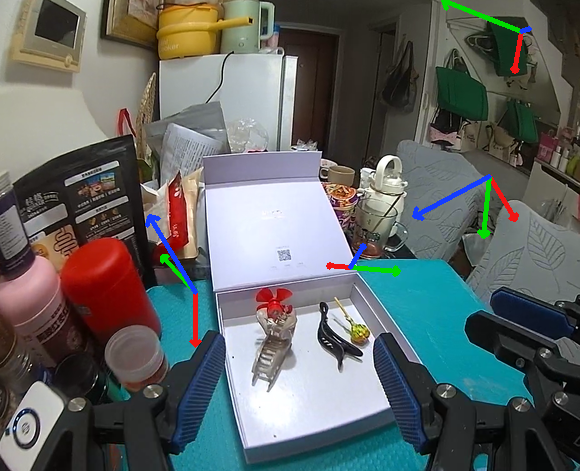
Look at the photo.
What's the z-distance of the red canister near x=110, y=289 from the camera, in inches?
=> 10.4 inches
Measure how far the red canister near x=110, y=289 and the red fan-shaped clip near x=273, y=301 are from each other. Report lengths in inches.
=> 8.0 inches
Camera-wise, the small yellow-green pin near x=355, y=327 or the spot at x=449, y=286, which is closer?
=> the small yellow-green pin near x=355, y=327
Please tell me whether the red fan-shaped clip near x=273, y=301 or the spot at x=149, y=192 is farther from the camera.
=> the spot at x=149, y=192
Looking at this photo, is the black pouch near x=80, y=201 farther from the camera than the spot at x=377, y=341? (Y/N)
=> Y
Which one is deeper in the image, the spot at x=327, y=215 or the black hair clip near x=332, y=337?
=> the spot at x=327, y=215
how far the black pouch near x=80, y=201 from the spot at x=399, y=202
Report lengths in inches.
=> 24.5 inches
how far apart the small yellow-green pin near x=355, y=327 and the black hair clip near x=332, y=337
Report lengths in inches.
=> 1.4 inches
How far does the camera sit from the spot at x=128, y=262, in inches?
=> 11.7 inches
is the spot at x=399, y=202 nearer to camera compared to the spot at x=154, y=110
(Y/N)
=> Y
